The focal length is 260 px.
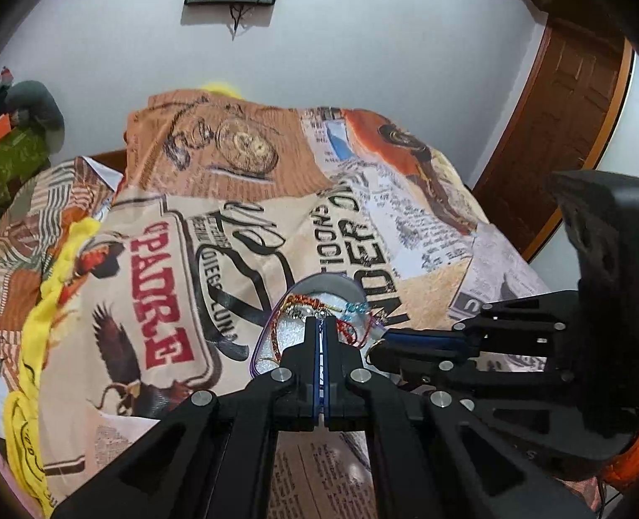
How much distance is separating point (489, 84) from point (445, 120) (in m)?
0.529

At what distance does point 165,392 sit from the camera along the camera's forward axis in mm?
124

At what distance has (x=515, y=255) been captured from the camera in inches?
13.57

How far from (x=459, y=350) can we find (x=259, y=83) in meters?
1.333

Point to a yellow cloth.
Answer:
(42, 304)

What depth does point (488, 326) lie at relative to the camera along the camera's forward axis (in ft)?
0.389

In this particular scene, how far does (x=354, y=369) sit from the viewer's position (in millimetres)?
88

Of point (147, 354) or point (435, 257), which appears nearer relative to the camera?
point (147, 354)

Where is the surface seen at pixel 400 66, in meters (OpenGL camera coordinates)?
(0.452, 1.098, -1.096)

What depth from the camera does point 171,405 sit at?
0.395 ft

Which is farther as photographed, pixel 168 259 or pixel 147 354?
pixel 168 259

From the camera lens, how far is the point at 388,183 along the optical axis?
37.9 cm

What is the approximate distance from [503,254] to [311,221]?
307 mm

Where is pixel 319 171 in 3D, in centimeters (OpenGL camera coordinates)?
(-0.1, 17.7, -49.5)

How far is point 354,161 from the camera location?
19.63 inches

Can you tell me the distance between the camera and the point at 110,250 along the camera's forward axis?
17.0 cm

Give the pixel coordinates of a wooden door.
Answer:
(572, 95)

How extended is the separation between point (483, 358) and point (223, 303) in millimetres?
209

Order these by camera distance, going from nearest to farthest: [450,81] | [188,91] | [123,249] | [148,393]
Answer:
[148,393]
[123,249]
[188,91]
[450,81]
